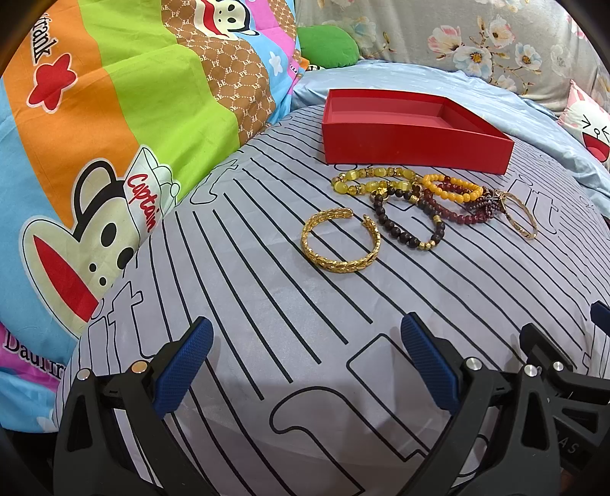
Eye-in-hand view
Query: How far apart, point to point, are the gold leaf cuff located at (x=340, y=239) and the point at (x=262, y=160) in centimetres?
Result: 16.6 cm
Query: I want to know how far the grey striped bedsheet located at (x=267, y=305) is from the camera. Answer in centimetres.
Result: 14.4 cm
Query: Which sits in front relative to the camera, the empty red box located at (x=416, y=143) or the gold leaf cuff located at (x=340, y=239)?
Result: The gold leaf cuff
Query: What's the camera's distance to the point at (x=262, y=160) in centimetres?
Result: 27.7 cm
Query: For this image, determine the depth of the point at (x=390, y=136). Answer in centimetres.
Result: 21.2 cm
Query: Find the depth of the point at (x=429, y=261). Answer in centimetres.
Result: 15.0 cm
